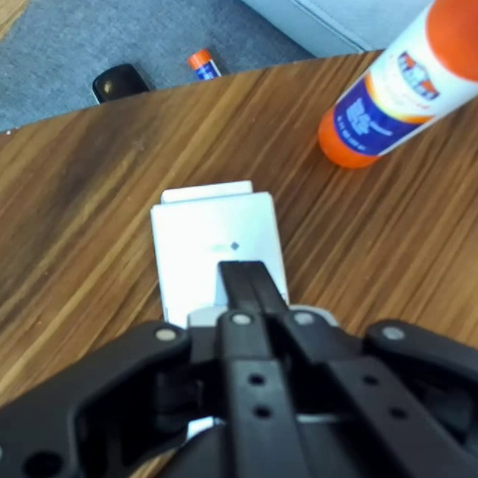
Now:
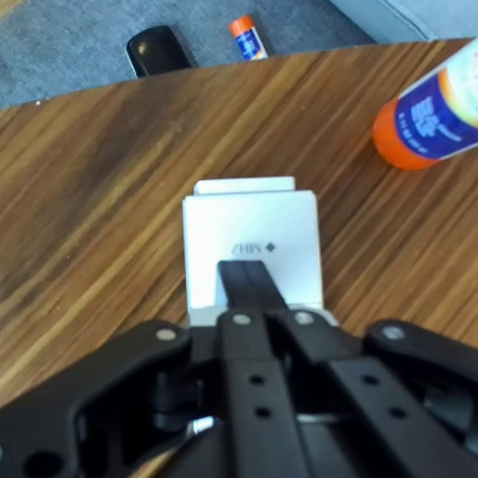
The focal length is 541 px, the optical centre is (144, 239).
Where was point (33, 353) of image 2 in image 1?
[19, 367]
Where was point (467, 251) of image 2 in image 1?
[414, 237]
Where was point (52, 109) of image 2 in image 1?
[22, 137]
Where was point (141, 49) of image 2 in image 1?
[106, 88]
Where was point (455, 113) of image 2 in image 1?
[382, 109]
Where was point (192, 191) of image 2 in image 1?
[159, 200]
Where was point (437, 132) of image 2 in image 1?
[370, 129]
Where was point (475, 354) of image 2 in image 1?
on the gripper
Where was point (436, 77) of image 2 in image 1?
[363, 80]
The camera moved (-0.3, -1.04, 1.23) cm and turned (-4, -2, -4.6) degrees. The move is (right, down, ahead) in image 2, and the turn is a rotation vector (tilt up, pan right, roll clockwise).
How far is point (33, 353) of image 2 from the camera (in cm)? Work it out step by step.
Same point in image 1: (19, 367)
Lens distortion: small
Corrected for the turn = (19, 367) rotated by (4, 2, 4.6) degrees = (32, 318)
Shift in y = 318 - 353 = -35 px
Pixels from centre = 318 - 239 = 79 px
Depth = (focal length × move down - pixels from centre × move ahead) / shift = (541 × (-1.04) - 79 × 1.23) / (-35) = (-562.64 - 97.17) / (-35) = -659.81 / (-35) = 18.9 cm
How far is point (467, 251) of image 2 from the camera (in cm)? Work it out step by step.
Same point in image 1: (414, 237)
Lens distortion: small
Corrected for the turn = (414, 237) rotated by (4, 2, 4.6) degrees = (439, 222)
Shift in y = 222 - 251 = -29 px
Pixels from centre = 222 - 239 = -17 px
Depth = (focal length × move down - pixels from centre × move ahead) / shift = (541 × (-1.04) - (-17) × 1.23) / (-29) = (-562.64 - (-20.91)) / (-29) = -541.73 / (-29) = 18.7 cm
